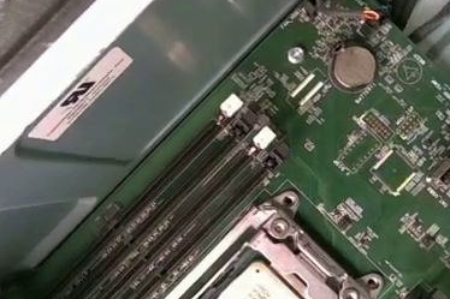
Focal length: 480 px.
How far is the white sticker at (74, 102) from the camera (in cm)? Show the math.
Real size ≈ 3.0 cm
Endpoints: (39, 139), (124, 52)
Size in the image = √((124 − 39)² + (139 − 52)²) = 122 px
Distance from the camera = focal length × real size / size in the image = 480 × 3.0 / 122 = 11.8 cm
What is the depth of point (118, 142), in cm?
17.8
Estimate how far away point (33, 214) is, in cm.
18.0
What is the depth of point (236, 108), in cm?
21.1
